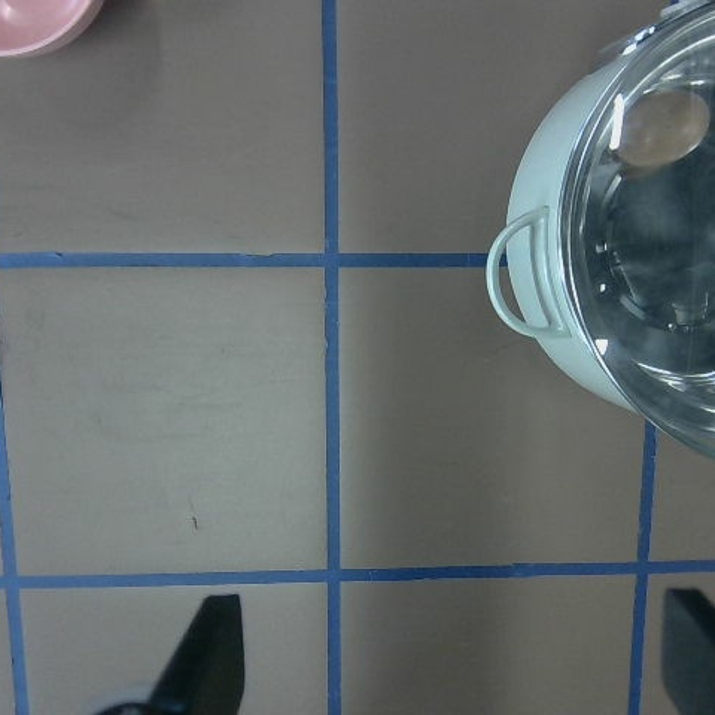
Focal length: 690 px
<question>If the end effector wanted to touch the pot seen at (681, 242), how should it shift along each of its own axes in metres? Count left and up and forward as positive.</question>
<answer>[-0.177, +0.102, +0.315]</answer>
